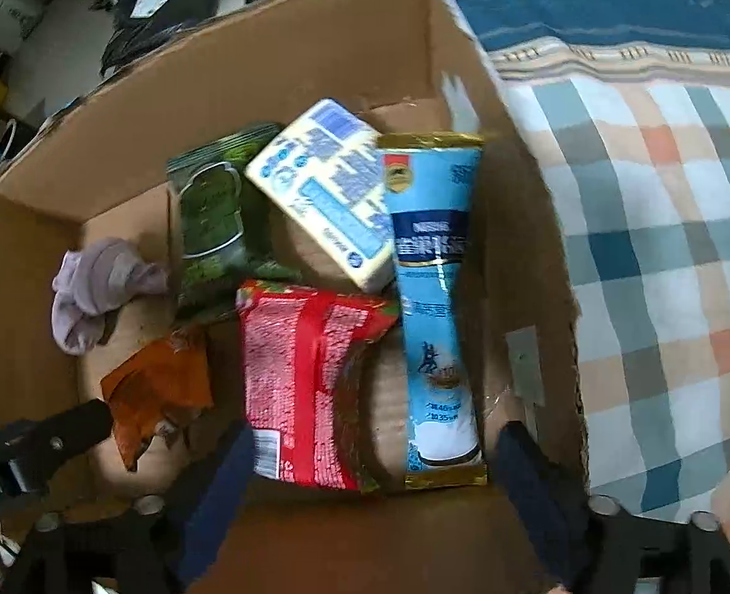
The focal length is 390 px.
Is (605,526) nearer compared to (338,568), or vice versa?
(605,526)

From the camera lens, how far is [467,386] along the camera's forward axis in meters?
0.164

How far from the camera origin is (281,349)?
6.79 inches

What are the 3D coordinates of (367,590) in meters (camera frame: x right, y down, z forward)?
(0.000, 0.097, 0.102)

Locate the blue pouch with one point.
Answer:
(433, 310)

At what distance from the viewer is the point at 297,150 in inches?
7.23

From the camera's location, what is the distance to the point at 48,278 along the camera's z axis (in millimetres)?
241

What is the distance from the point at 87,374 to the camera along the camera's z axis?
0.814ft

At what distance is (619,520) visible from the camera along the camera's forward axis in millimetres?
59

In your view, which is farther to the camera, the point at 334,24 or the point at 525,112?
the point at 525,112

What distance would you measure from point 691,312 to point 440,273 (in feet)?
0.576

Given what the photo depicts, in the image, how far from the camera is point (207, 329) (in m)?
0.229

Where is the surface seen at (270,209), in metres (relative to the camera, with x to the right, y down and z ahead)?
(-0.059, -0.055, 0.232)

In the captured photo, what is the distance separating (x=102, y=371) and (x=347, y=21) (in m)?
0.286

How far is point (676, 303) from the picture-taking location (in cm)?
18.0

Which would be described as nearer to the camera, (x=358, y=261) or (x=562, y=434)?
(x=562, y=434)

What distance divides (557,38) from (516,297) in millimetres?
225

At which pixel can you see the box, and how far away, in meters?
(528, 247), 0.123 meters

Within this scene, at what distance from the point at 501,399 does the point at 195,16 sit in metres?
0.991

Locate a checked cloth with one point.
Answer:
[723,286]
